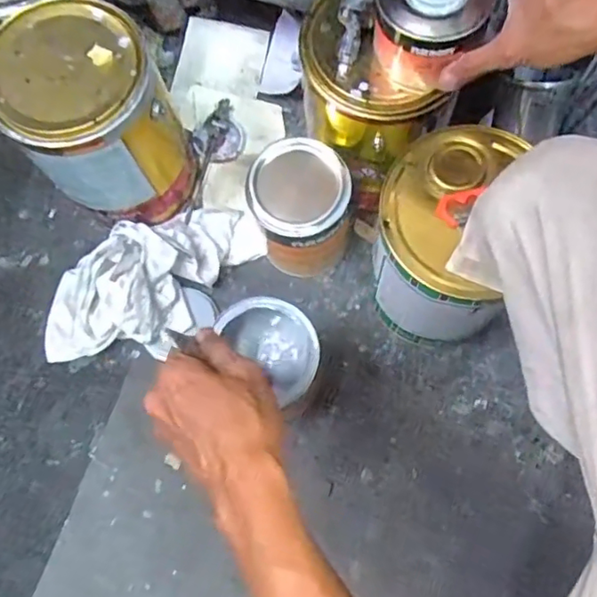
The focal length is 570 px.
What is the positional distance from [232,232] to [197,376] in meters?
0.369

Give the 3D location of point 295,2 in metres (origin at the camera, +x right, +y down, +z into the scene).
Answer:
(-0.002, -0.333, 0.665)

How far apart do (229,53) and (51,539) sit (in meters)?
0.635

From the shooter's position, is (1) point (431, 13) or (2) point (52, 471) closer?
(1) point (431, 13)

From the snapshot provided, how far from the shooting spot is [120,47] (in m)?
0.565

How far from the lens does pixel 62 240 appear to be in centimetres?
73.3

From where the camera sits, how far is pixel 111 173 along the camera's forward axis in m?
0.627

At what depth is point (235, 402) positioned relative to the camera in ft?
1.156

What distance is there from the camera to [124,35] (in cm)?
57.3

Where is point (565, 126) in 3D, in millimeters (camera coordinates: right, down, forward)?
(334, -214, 711)

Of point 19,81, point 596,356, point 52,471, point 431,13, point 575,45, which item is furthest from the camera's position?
point 52,471

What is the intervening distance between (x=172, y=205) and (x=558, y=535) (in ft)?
1.929

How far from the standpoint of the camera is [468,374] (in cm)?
64.9

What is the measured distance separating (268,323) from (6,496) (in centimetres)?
34.9

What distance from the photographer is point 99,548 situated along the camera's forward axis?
616mm

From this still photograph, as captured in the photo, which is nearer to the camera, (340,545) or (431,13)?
(431,13)

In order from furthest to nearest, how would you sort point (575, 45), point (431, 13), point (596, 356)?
point (431, 13) > point (575, 45) > point (596, 356)

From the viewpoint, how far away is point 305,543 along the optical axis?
0.971 ft

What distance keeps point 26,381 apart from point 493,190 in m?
0.551

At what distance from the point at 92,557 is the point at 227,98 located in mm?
570

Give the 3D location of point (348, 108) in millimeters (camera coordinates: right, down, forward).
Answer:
(47, -175, 538)

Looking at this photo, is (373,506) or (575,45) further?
(373,506)

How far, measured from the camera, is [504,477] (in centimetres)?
61.3
